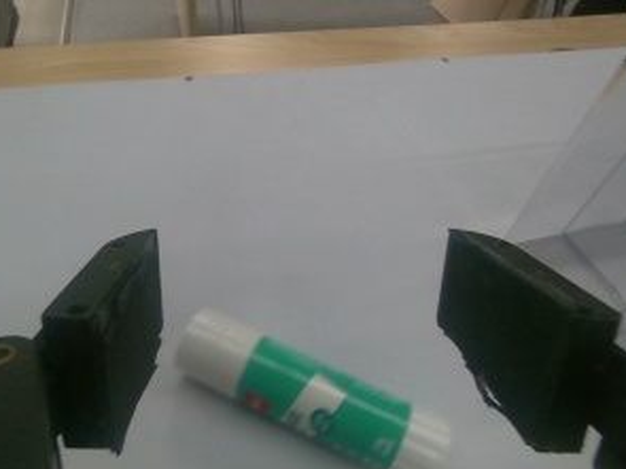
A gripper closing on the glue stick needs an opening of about 2.5 centimeters.
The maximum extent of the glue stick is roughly 9.5 centimeters.
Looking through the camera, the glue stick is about 15.1 centimeters away.
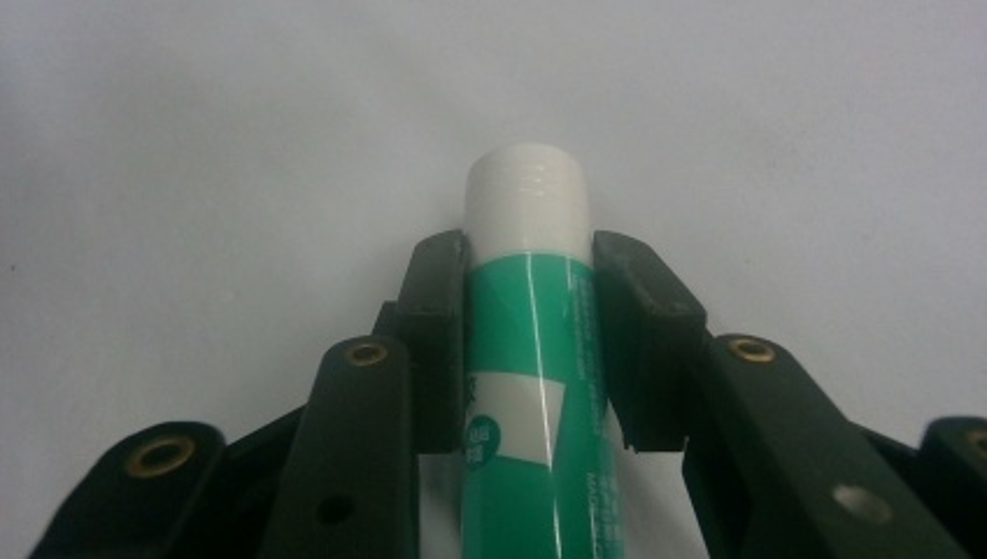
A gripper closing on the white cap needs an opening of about 2.1 centimeters.
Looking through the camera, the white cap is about 8.5 centimeters away.
